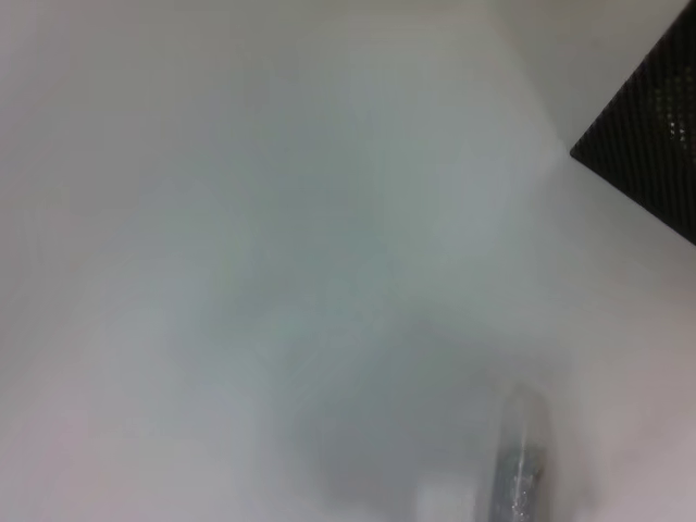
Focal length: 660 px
How far is the spot located at <649, 143> from me, looking through this camera? Answer: Measured from the camera, the spot located at <649, 143> is 179 millimeters away.
How far is the surface at <281, 502> from where the picture was taken? Answer: The camera depth at the surface at <281, 502> is 207 millimeters.
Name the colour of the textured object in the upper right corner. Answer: Black
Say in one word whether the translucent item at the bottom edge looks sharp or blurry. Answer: Blurry
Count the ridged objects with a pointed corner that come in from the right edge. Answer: There is one such object.
Depth reading at the surface at <448, 384>? Answer: The estimated depth of the surface at <448, 384> from the camera is 210 millimeters.
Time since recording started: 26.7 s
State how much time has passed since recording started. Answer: 26.7 seconds
